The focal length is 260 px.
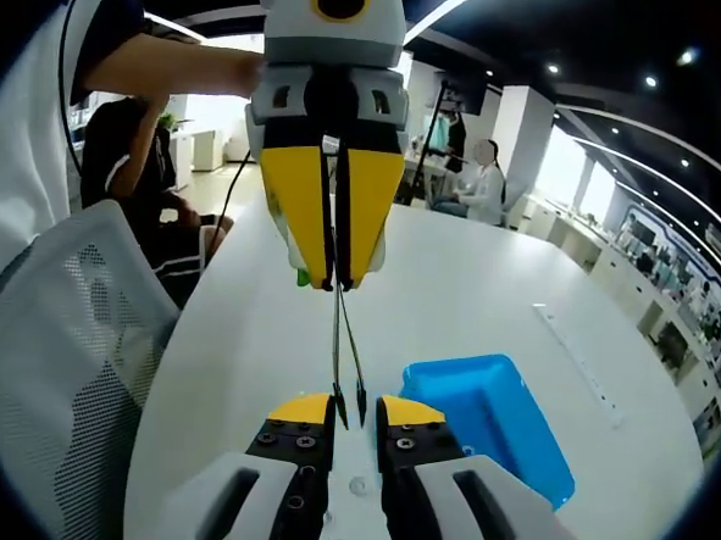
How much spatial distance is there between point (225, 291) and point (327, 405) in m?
0.26

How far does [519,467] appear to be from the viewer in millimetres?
153

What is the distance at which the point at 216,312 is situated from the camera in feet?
0.86

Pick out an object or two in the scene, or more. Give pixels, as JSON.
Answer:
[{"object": "tweezers", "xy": [337, 348]}]

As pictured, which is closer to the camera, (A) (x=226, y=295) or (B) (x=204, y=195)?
(A) (x=226, y=295)

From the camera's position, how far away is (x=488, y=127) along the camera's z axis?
3449 mm

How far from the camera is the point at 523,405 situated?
181 mm

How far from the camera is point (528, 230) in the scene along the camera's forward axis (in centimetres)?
273.9

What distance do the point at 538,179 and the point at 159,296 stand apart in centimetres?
479.4

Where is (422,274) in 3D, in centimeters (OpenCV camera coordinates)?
(10.5, 0.8, 42.9)

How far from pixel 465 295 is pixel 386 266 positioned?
14.2cm

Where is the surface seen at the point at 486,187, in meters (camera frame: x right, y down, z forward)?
(0.998, -0.668, 1.812)

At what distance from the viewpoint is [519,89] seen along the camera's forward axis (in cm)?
269.4

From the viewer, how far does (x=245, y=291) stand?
30.4cm

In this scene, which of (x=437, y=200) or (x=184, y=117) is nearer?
(x=437, y=200)

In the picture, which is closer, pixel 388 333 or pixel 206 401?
pixel 206 401

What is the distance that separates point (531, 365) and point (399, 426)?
1.032ft

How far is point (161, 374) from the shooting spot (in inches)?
6.88
